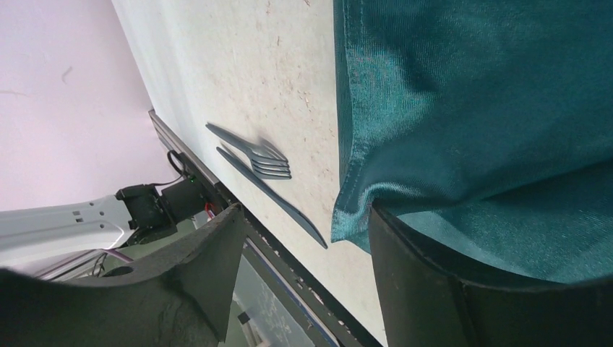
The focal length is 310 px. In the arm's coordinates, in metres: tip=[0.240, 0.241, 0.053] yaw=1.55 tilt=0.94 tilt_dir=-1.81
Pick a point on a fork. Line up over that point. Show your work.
Fork: pixel (269, 165)
Spot straight below the gripper: (346, 186)
Error right in the image ≈ -0.095 m
Error up in the image ≈ -0.052 m (measured parallel to the ground, though from here the point appears above the landing spot)
Image right, in the arm's axes = (cos(yaw), sin(yaw)) = (cos(1.55), sin(1.55)) = (0.021, 1.000)
Image up, in the arm's axes = (-sin(yaw), cos(yaw)) = (-1.000, 0.021)
Move = error right × image right + error up × image up = -0.095 × (0.021, 1.000) + (-0.052) × (-1.000, 0.021) = (0.050, -0.096) m
New position = tip + move = (0.240, 0.241) + (0.050, -0.096) = (0.290, 0.145) m
Length of the move = √(0.050² + (-0.096)²) = 0.108 m
Already lined up (within 0.02 m)? 0.108 ≥ 0.02, so no
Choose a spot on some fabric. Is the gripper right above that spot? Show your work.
Fabric: pixel (476, 77)
Spot straight below the gripper: (346, 186)
Error right in the image ≈ 0.038 m
Error up in the image ≈ 0.068 m
Image right, in the arm's axes = (cos(yaw), sin(yaw)) = (cos(1.55), sin(1.55)) = (0.021, 1.000)
Image up, in the arm's axes = (-sin(yaw), cos(yaw)) = (-1.000, 0.021)
Move = error right × image right + error up × image up = 0.038 × (0.021, 1.000) + 0.068 × (-1.000, 0.021) = (-0.067, 0.039) m
New position = tip + move = (0.240, 0.241) + (-0.067, 0.039) = (0.173, 0.280) m
Length of the move = √((-0.067)² + 0.039²) = 0.078 m
Lined up (within 0.02 m)? 0.078 ≥ 0.02, so no
